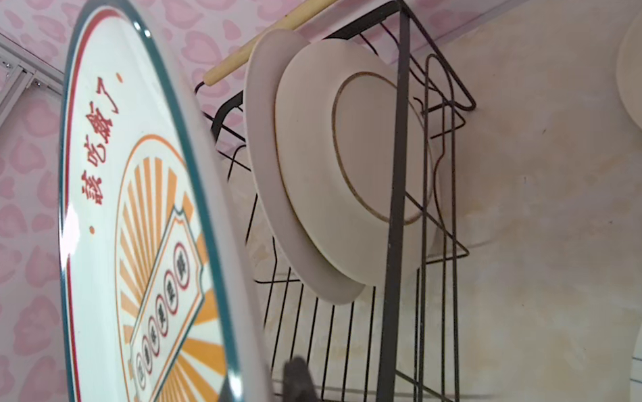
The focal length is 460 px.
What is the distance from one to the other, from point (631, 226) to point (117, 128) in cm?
37.4

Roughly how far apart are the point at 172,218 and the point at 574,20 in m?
0.48

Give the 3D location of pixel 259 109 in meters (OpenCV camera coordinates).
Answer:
(-0.051, -0.071, 0.364)

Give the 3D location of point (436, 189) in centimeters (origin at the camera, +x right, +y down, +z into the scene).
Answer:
(11.9, -1.5, 50.8)

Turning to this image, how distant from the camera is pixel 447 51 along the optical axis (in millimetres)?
580

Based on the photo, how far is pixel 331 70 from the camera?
397 millimetres

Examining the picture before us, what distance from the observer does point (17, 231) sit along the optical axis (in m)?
0.74

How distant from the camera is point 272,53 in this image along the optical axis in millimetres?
381

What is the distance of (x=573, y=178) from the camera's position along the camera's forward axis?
0.42 meters

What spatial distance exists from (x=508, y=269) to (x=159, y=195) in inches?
14.02

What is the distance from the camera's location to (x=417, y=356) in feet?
1.47

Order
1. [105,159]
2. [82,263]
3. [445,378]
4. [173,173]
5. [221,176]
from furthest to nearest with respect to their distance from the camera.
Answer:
[445,378]
[82,263]
[105,159]
[173,173]
[221,176]

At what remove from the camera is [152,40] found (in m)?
0.08

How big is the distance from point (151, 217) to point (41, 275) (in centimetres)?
75.6

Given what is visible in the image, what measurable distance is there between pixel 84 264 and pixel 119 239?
41mm

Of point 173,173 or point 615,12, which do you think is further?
point 615,12

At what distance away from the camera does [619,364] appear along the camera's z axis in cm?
35.2

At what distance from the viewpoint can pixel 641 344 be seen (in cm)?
33.9

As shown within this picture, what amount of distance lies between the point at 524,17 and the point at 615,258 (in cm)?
27.2

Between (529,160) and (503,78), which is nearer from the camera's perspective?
(529,160)

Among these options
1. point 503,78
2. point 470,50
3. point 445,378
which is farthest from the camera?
point 470,50

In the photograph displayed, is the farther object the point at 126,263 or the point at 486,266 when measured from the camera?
the point at 486,266

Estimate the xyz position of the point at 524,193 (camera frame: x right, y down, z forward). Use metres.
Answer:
(0.180, -0.010, 0.441)
